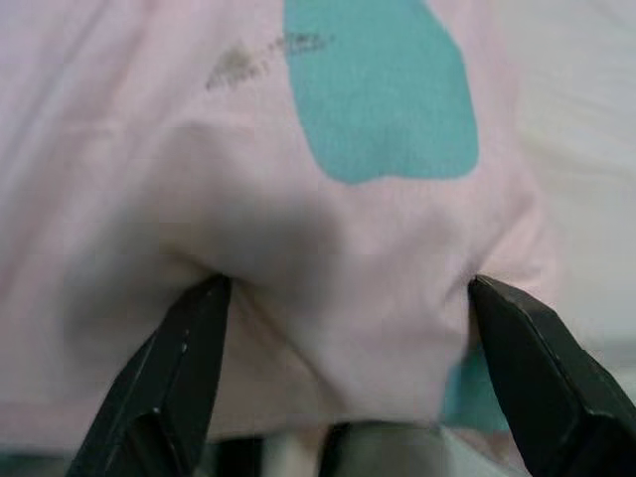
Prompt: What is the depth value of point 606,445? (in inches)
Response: 2.6 inches

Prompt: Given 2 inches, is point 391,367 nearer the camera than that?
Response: no

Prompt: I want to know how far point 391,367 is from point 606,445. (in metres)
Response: 0.041 metres

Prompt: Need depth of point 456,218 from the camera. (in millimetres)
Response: 94 millimetres

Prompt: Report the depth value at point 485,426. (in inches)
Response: 3.6 inches

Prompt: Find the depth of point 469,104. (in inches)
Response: 4.1 inches

